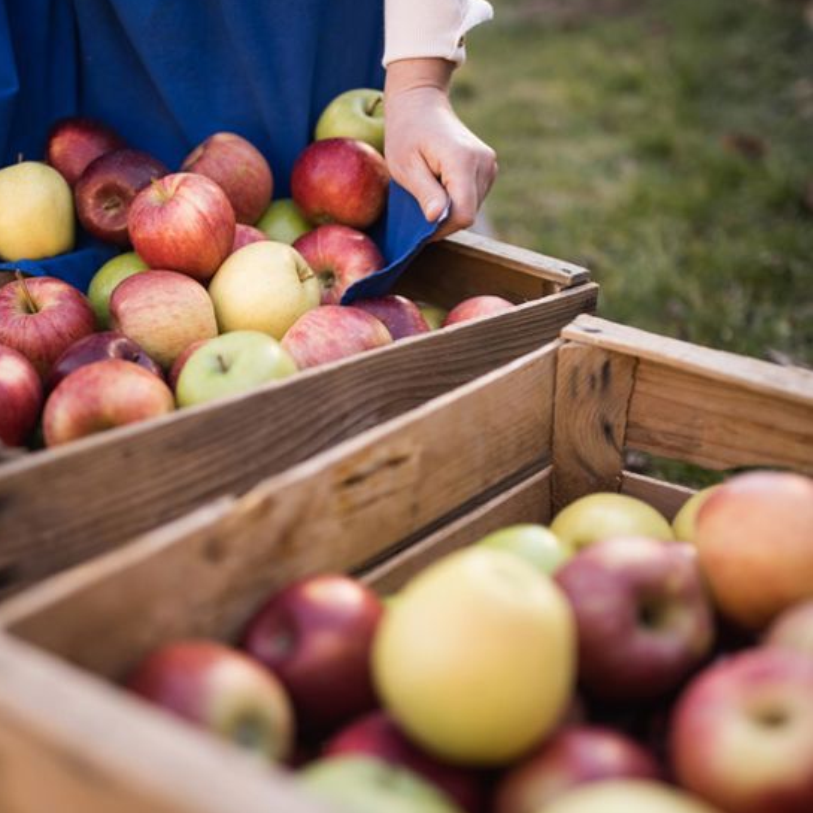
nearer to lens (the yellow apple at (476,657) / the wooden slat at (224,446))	The yellow apple
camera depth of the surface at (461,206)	101.4 centimetres
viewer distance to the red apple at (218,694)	68.4 centimetres
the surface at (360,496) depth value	80.2 centimetres
